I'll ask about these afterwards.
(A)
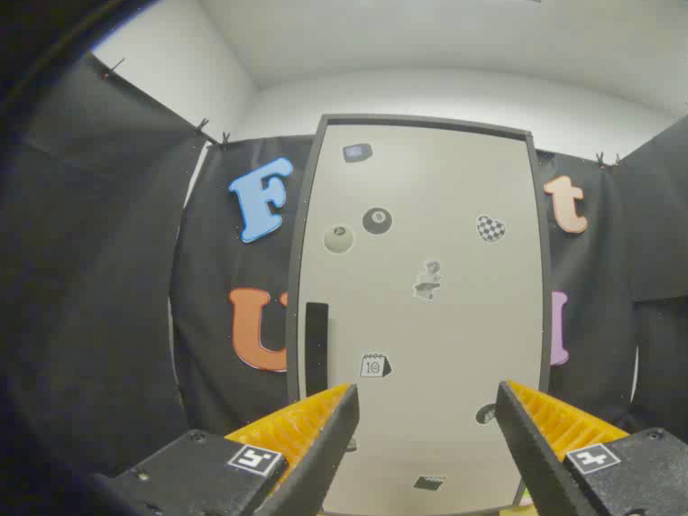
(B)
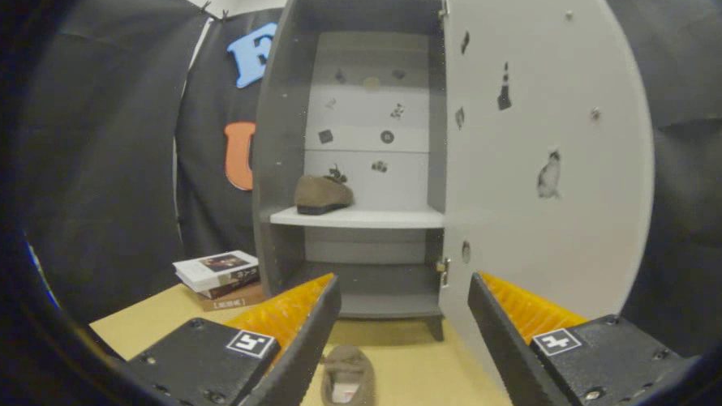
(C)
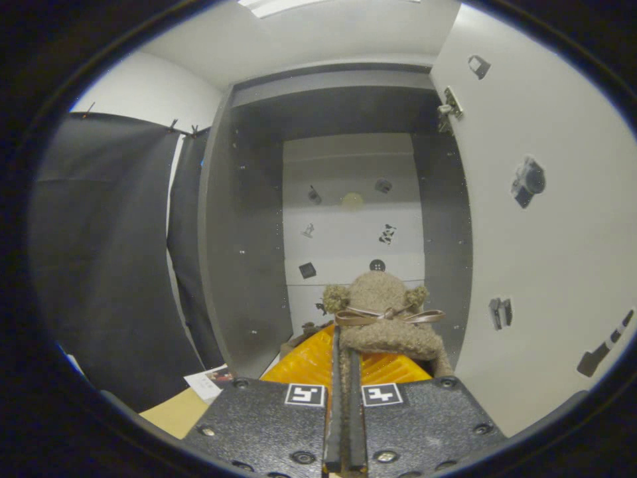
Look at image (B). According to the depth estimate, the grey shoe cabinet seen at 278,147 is 0.516 metres from the camera.
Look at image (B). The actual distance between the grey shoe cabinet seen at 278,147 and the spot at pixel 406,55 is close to 0.501 metres.
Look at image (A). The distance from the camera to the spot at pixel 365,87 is 1.862 metres.
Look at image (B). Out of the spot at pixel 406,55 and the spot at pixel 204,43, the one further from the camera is the spot at pixel 204,43.
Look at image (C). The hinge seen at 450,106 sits 0.185 metres from the camera.
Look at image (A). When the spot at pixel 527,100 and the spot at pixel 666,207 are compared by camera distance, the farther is the spot at pixel 527,100.
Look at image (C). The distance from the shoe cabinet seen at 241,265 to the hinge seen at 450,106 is 0.405 metres.
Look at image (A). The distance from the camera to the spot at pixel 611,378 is 0.640 metres.
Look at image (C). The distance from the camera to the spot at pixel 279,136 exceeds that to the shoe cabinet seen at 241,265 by 0.157 metres.
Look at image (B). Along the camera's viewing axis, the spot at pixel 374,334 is 0.531 metres out.
